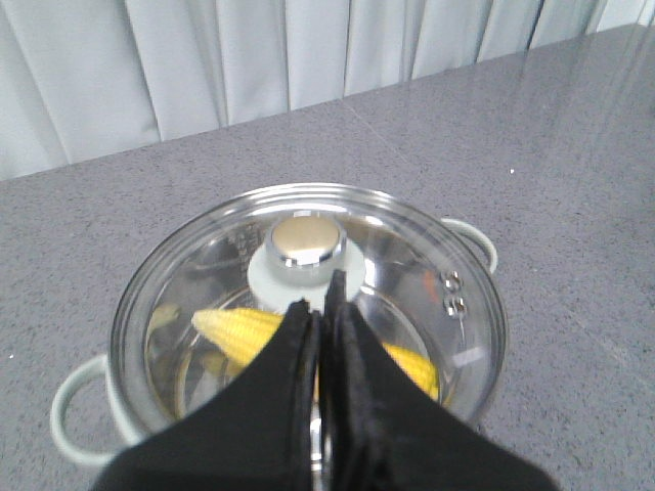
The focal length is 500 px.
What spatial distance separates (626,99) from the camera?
79.4 centimetres

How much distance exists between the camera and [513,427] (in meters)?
0.403

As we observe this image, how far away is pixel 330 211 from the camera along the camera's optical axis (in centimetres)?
39.5

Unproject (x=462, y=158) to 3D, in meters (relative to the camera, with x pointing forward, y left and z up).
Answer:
(0.676, -0.180, 0.087)

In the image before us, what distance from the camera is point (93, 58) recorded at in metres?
0.580

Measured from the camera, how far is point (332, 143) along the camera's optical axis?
70.0cm

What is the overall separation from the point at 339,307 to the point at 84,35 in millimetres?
567

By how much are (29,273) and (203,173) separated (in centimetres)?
22.5

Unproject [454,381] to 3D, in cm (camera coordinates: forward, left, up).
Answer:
(29.8, -7.5, -9.3)

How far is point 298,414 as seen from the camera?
3.04 inches

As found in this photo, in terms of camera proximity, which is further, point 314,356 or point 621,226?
point 621,226

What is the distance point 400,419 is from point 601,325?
1.579 feet

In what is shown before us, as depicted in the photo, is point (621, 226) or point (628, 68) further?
point (628, 68)

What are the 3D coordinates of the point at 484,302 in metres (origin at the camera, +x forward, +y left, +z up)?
(0.317, -0.098, -0.050)

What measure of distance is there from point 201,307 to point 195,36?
1.240ft

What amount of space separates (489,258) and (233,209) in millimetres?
196

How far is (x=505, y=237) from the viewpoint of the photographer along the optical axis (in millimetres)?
564

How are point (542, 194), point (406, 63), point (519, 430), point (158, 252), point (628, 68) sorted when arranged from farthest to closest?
point (628, 68), point (406, 63), point (542, 194), point (519, 430), point (158, 252)

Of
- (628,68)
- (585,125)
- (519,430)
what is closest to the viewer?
(519,430)

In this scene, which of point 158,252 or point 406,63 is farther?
point 406,63

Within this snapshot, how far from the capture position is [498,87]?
2.686ft

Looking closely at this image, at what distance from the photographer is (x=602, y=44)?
3.094 ft

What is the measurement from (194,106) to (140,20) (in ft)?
0.438
